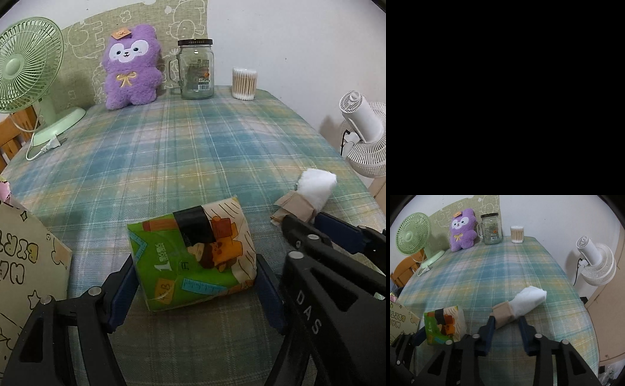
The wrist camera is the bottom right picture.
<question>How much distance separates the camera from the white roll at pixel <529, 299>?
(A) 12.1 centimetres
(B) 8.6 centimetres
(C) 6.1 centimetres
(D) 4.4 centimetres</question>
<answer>A</answer>
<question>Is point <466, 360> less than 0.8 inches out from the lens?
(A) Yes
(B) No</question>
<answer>B</answer>
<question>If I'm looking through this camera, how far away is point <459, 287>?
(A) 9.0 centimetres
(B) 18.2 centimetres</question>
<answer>B</answer>
